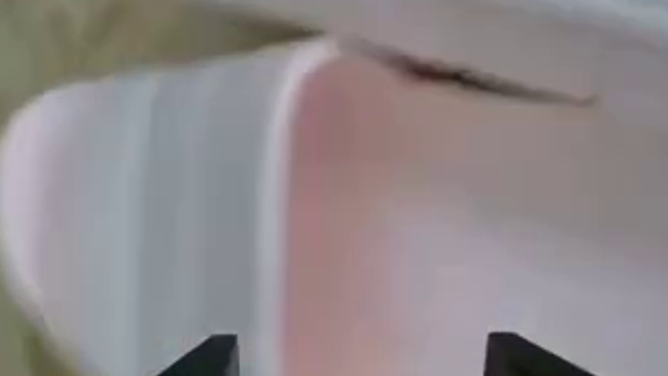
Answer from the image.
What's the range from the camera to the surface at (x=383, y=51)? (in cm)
Close to 15.9 cm.
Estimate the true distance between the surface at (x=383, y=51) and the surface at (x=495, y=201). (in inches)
~1.6 in
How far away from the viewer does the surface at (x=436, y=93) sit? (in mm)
Its depth is about 170 mm.
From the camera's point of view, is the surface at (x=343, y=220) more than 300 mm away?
No.
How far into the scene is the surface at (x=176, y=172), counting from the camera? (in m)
Roughly 0.156 m.
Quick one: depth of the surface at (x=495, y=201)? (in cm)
I'd say 16.3 cm.
